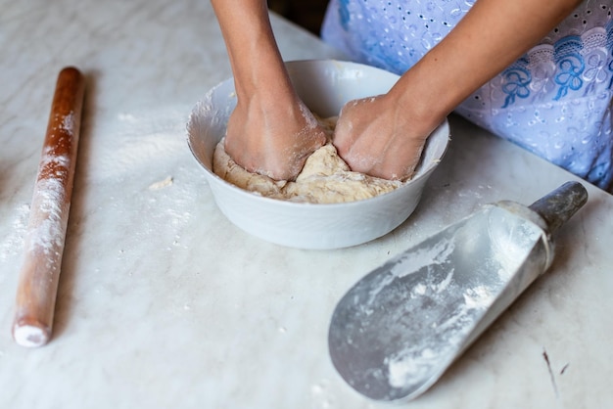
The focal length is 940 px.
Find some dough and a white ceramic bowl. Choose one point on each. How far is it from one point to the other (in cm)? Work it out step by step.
Dough: pixel (310, 180), depth ≈ 102.8 cm
White ceramic bowl: pixel (310, 216), depth ≈ 93.6 cm
Difference across the image ≈ 3.8 cm
Depth difference = 102.8 - 93.6 = 9.2 cm
Distance = sqrt(difference across the image^2 + depth difference^2) = sqrt(3.8^2 + 9.2^2) = 10.0 cm
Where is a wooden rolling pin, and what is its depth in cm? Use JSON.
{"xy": [50, 213], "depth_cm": 101.1}
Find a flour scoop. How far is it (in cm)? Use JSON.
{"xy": [444, 295], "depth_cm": 92.9}
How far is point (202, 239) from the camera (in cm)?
103.5
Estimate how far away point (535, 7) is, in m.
0.861
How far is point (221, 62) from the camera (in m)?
1.320
